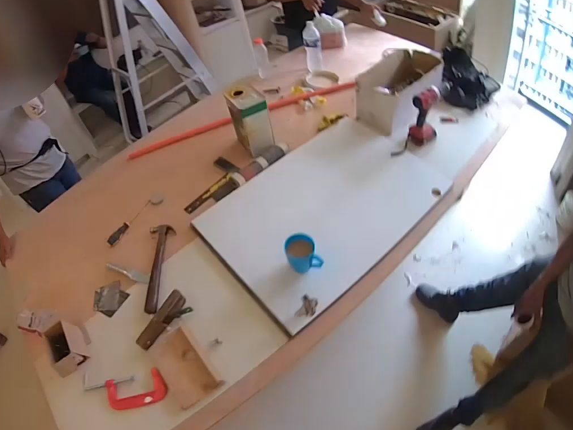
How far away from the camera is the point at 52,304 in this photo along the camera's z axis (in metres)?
1.003

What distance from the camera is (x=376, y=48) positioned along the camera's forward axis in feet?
5.902

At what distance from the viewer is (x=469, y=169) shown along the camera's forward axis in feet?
3.963

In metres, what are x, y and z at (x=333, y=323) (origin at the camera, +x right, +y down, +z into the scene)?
(0.131, 0.284, 0.894)

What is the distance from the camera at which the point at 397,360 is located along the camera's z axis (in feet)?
5.301

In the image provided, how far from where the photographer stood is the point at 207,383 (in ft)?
2.600

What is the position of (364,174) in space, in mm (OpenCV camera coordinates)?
(263, -136, 1145)

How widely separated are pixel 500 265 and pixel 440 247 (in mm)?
457

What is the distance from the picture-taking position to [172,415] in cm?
73.8

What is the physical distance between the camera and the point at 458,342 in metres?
1.551

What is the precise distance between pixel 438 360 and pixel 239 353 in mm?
1242

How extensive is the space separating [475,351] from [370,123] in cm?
116.5

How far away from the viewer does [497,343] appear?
1562 millimetres

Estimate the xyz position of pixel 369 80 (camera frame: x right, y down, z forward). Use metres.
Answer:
(0.331, -0.508, 1.237)

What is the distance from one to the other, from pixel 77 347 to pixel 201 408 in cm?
43.4

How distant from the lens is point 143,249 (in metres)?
1.073

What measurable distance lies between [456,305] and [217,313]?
121.1 cm

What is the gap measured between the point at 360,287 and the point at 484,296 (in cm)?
81.7
